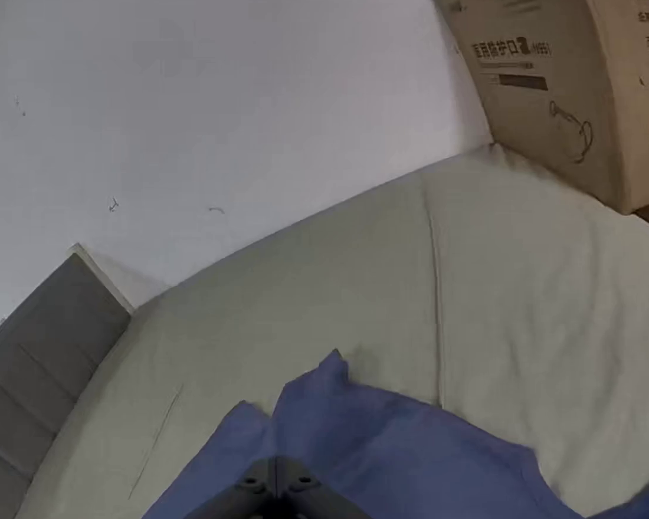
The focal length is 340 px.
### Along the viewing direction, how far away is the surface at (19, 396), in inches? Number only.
25

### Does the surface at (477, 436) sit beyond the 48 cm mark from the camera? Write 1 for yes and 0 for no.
0

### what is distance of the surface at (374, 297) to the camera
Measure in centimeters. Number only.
57

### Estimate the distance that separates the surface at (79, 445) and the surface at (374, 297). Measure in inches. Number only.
31

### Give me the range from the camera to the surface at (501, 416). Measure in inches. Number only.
12

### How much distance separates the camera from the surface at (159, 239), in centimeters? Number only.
115

